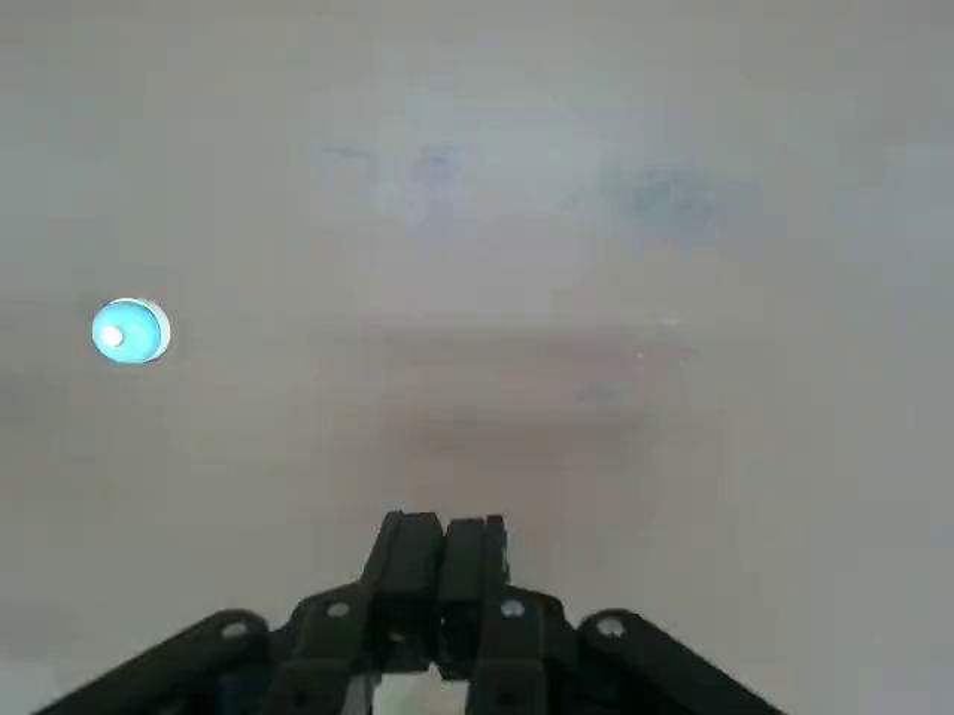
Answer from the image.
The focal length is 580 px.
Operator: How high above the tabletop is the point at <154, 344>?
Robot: The point at <154, 344> is 1.7 cm above the tabletop.
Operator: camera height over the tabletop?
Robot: The lens's height over the tabletop is 55.0 cm.
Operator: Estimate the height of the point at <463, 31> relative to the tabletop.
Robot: Measured up from the tabletop, the point at <463, 31> is at 0.0 cm.
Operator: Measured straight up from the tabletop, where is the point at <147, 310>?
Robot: The point at <147, 310> is 1.7 cm above the tabletop.
